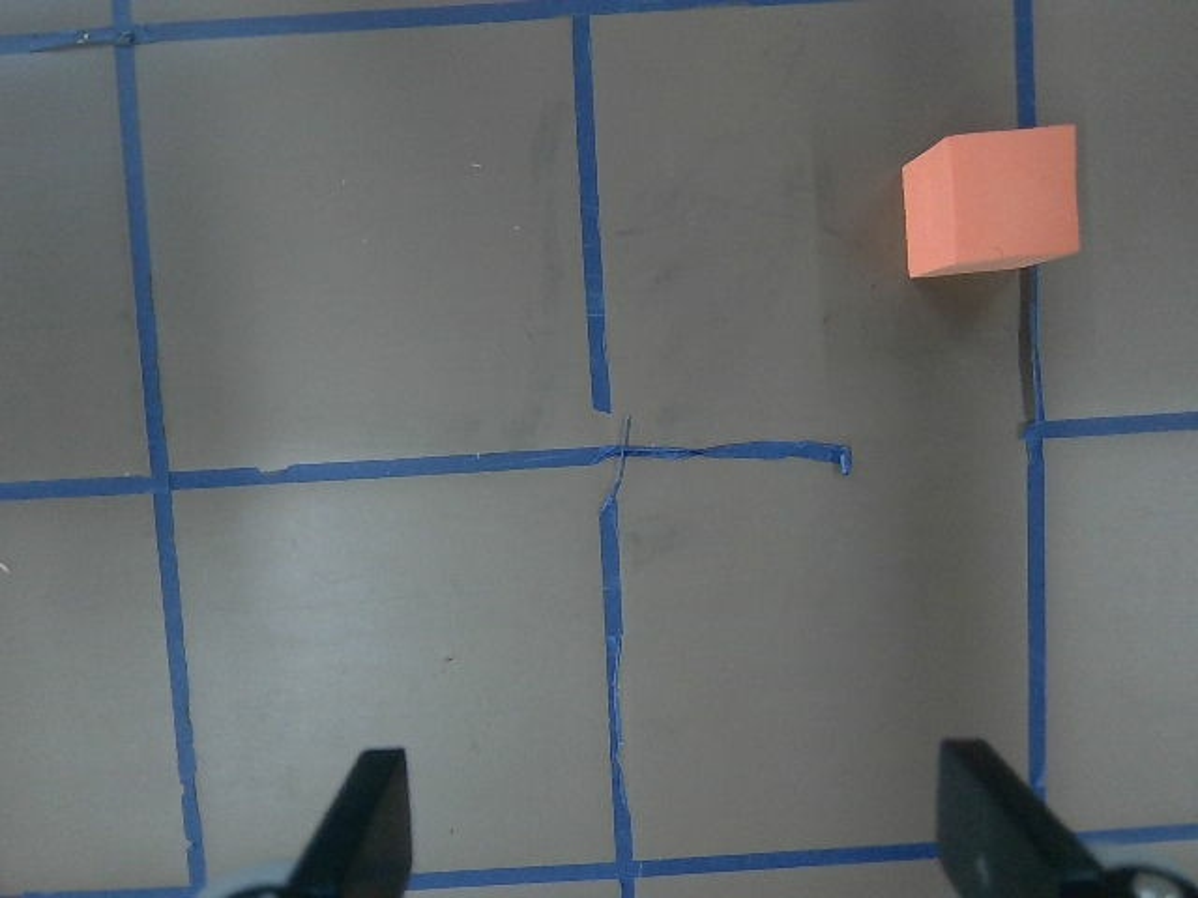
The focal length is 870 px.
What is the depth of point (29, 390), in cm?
47.3
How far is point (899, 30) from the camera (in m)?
0.462
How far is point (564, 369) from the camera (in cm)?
47.5
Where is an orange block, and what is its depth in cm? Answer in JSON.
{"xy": [993, 201], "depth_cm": 41.0}
